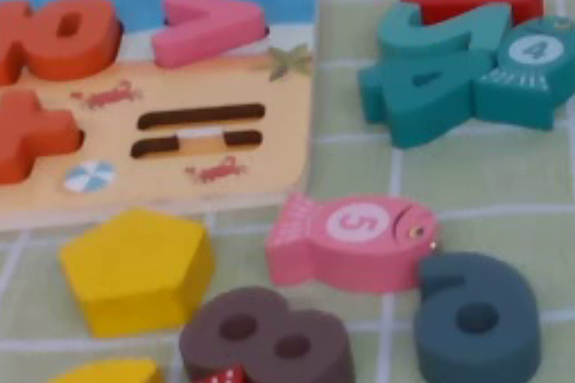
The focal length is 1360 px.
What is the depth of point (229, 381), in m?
0.288
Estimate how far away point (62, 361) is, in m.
0.311
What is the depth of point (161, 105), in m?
0.377
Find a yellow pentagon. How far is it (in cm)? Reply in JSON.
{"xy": [136, 268], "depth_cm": 31.6}
